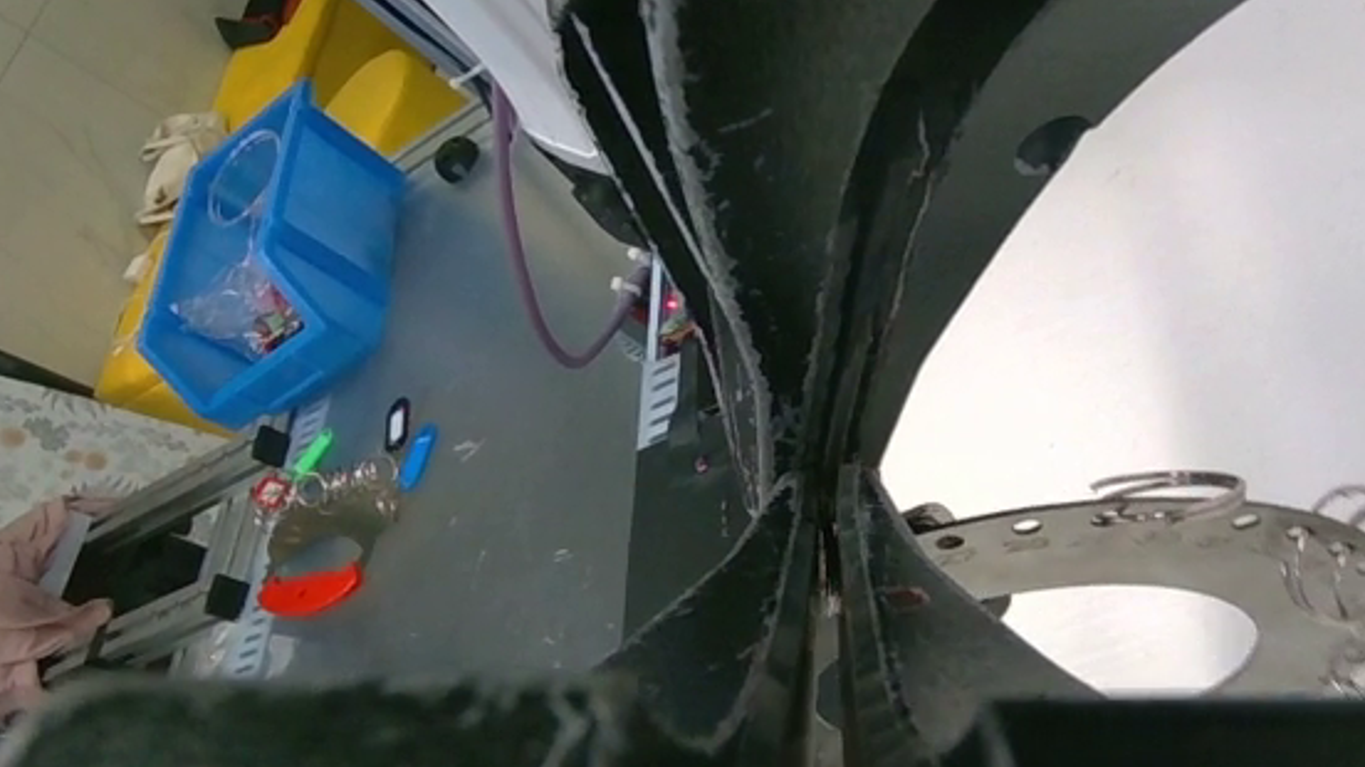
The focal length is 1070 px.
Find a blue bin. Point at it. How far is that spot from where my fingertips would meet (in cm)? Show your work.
Where the fingertips would meet: pixel (828, 491), depth ≈ 14.9 cm
Blue bin: pixel (293, 194), depth ≈ 80.3 cm
Forward = object depth − fingertip depth = 80.3 − 14.9 = 65.4 cm
Right of the fingertips ≈ -41.1 cm
Down from the fingertips ≈ -14.6 cm
Distance = √(forward² + right² + down²) = √(65.4² + (-41.1)² + (-14.6)²) = 78.6 cm
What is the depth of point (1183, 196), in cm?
46.9
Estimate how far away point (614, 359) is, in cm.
64.6
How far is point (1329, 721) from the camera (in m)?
0.03
